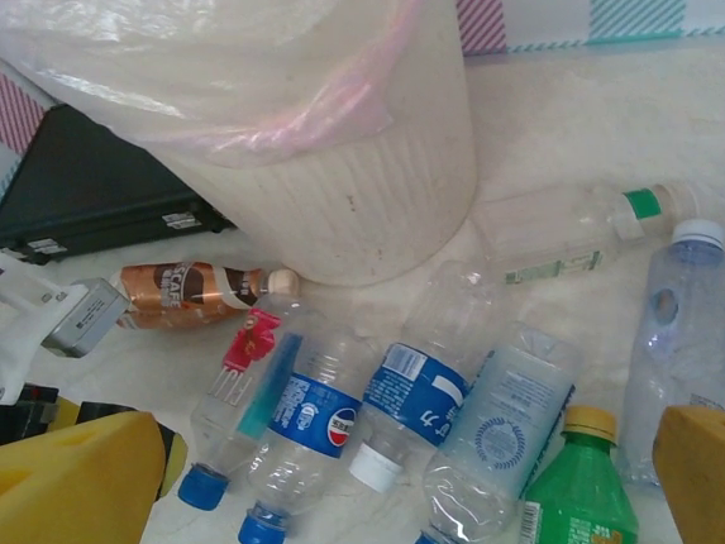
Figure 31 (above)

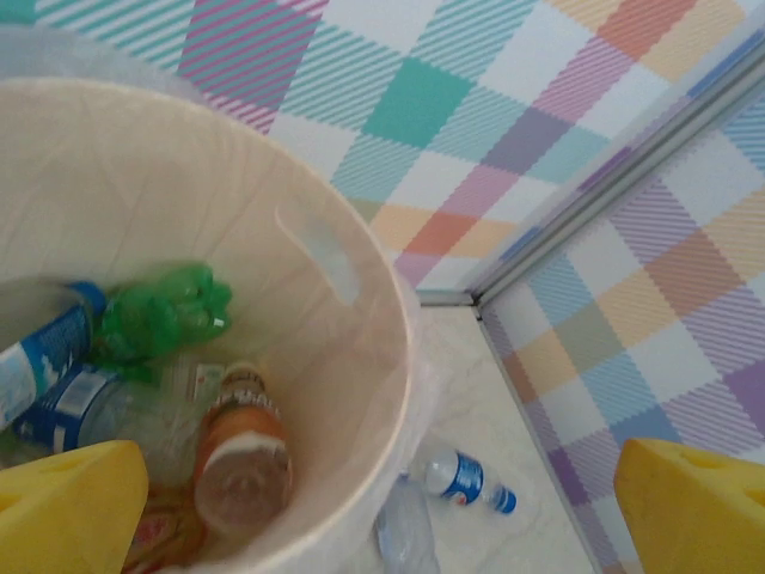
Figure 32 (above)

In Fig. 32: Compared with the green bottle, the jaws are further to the right in the image.
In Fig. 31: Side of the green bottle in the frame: right.
